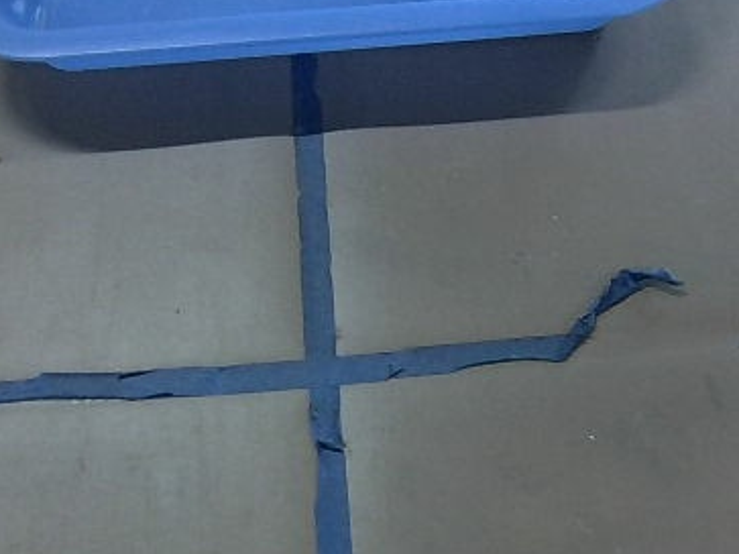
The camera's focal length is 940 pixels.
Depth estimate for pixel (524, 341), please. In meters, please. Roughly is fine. Somewhere near 0.30 m.
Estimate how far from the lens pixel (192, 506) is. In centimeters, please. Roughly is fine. It's roughly 27 cm from the lens.
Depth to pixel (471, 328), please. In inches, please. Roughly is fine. It's about 12 in away.
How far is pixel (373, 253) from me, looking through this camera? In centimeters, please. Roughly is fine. Maybe 32 cm.
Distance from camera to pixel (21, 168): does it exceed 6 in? yes
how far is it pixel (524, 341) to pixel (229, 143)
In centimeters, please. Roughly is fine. About 13 cm apart.
